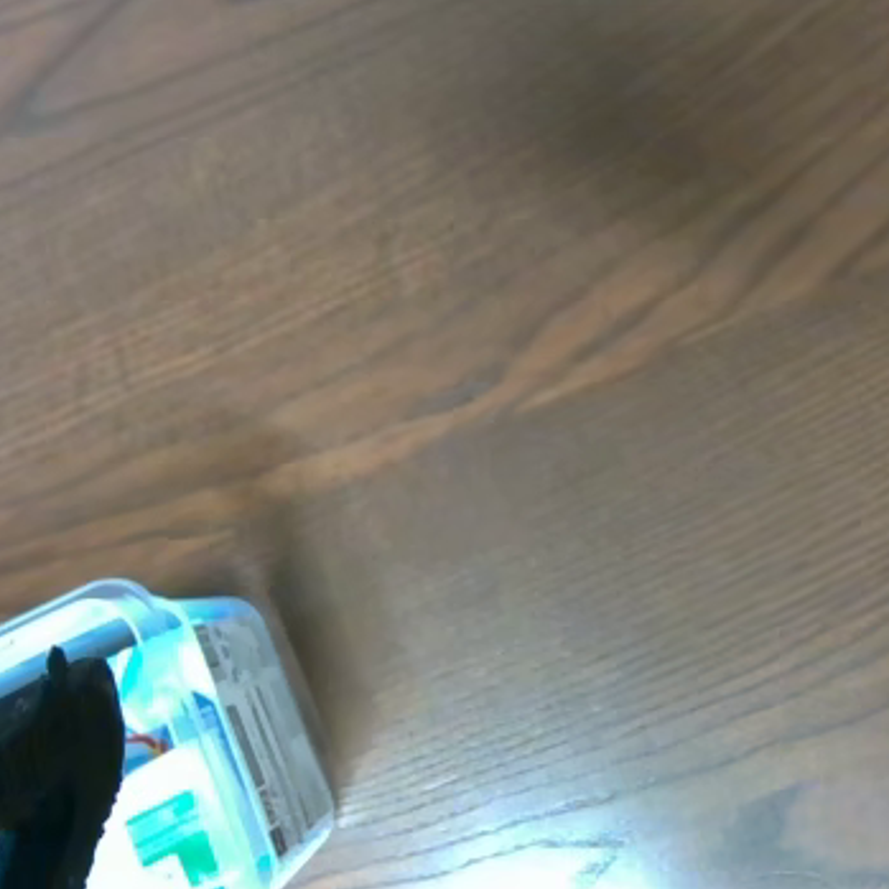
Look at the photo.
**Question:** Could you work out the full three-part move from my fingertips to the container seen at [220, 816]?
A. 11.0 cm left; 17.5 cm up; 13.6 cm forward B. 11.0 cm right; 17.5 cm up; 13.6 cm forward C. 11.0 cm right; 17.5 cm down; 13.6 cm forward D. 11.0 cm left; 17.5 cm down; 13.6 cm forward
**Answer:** D. 11.0 cm left; 17.5 cm down; 13.6 cm forward

